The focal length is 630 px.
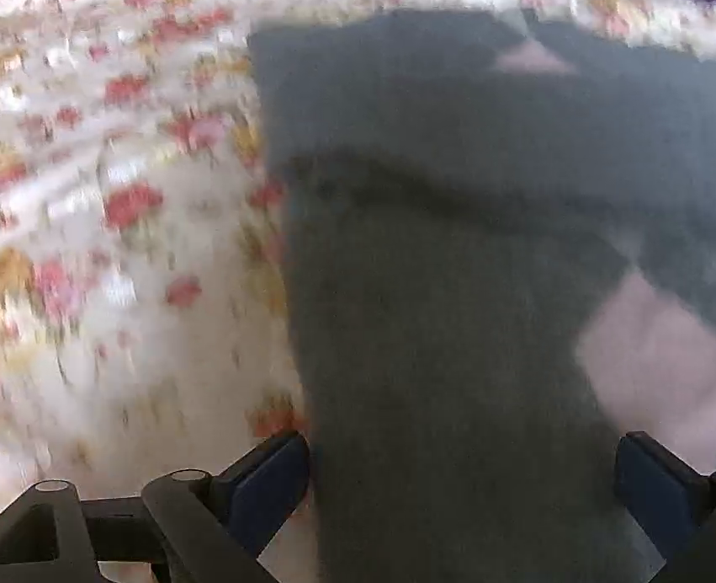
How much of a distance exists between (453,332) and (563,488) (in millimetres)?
52

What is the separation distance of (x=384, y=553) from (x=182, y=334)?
0.286 ft

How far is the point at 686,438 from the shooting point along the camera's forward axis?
0.468 feet

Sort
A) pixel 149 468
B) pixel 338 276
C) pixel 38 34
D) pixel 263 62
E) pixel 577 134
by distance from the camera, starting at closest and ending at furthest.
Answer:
pixel 149 468
pixel 338 276
pixel 577 134
pixel 263 62
pixel 38 34

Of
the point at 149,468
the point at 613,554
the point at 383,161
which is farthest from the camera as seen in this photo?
the point at 383,161

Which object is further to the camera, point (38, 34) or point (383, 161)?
point (38, 34)

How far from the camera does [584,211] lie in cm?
20.8

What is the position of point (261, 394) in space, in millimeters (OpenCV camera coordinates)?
(-26, 27, 165)

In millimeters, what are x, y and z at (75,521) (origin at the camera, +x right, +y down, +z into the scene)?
(-44, 34, 83)

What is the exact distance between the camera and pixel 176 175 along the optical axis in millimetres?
225

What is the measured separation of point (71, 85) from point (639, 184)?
0.27 m

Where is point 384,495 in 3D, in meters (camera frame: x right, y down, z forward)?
(0.005, 0.046, 0.136)

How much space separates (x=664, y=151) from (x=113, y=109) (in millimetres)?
244

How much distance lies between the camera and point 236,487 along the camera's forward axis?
0.11 metres

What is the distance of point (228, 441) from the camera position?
0.512 feet

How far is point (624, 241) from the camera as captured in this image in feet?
0.65

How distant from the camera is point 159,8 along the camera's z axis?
0.36 m

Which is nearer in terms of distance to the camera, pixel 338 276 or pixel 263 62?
pixel 338 276

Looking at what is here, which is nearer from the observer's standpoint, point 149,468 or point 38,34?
point 149,468

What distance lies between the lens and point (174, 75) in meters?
0.28

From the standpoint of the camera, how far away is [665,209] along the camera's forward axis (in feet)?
0.69

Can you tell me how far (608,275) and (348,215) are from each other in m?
0.08

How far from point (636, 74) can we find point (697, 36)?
13.6 centimetres
